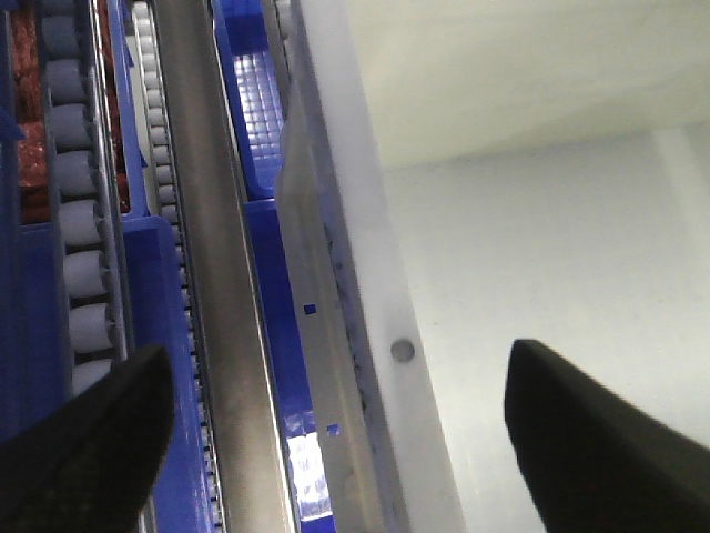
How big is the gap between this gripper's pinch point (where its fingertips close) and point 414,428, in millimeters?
37

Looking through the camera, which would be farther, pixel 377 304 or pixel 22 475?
pixel 377 304

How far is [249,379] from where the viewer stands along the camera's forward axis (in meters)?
0.344

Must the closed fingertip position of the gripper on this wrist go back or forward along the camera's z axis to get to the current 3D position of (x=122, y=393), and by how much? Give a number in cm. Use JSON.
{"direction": "back", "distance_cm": 2.6}

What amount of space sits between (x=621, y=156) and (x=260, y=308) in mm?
299

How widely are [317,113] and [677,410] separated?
1.156ft

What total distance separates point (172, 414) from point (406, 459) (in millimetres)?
61

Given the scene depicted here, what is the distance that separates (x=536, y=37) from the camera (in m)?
0.269

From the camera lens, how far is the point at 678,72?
336 mm

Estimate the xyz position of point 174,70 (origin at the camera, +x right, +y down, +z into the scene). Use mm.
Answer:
(-119, -123, 392)

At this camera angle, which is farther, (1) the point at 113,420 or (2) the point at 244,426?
(2) the point at 244,426

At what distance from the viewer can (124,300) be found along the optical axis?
0.376 metres

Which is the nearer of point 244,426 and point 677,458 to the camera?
point 677,458

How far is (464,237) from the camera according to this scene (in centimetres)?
38.9

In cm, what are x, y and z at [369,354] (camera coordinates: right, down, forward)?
(0.8, 3.2, 15.4)

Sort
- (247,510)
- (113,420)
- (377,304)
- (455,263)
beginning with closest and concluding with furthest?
(113,420) → (377,304) → (247,510) → (455,263)

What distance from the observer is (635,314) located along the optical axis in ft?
1.291

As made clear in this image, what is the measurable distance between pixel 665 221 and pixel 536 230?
0.342 ft

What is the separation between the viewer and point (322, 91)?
17.1cm

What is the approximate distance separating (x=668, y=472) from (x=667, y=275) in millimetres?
387

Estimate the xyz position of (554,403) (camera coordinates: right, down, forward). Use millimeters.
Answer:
(38, 29, 98)

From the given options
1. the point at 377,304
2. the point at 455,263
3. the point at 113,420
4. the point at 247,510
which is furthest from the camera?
the point at 455,263

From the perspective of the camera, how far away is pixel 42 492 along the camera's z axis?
69 mm

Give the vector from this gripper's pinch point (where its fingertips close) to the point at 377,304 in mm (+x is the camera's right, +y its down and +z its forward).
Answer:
(10, -13, 32)

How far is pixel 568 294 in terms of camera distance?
39.1 cm

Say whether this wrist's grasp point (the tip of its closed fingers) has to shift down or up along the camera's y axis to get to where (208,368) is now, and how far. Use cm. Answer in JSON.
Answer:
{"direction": "down", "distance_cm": 4.8}

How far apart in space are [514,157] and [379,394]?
0.997 feet
